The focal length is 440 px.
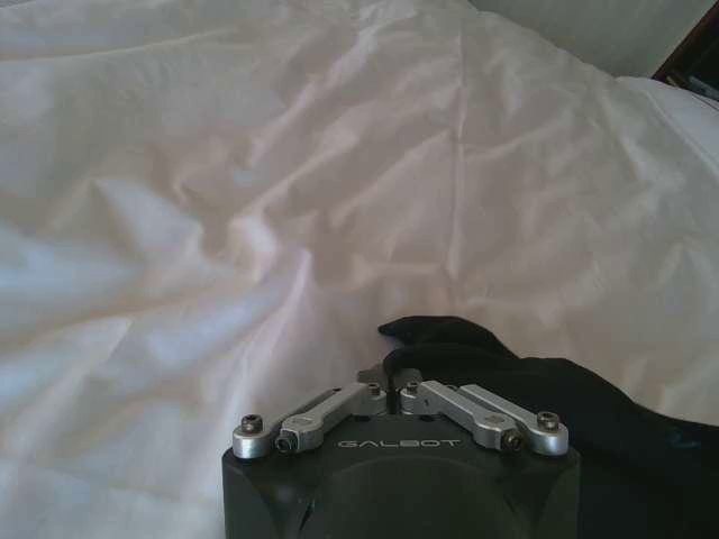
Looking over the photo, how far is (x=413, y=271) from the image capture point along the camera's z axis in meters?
0.37

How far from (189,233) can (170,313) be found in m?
0.08

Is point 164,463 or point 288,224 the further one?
point 288,224

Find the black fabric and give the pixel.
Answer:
(529,387)

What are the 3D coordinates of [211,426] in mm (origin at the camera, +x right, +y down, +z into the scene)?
(-78, 80, 232)

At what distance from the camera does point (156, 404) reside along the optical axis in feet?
0.76

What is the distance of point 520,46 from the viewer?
3.402 ft

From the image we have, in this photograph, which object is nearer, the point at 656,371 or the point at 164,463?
the point at 164,463

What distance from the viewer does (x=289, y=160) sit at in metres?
0.42

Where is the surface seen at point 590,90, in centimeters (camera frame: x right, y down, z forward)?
(54.2, -43.6, 103.8)

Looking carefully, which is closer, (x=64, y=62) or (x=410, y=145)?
(x=64, y=62)

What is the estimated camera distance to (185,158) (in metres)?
0.37

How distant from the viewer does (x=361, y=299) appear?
1.031 feet

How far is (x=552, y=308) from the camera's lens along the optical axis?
0.41 m

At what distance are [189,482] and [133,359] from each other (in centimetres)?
7.3

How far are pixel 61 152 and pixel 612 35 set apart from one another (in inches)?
137.60

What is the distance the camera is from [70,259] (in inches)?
10.65

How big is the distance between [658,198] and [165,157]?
0.71 metres
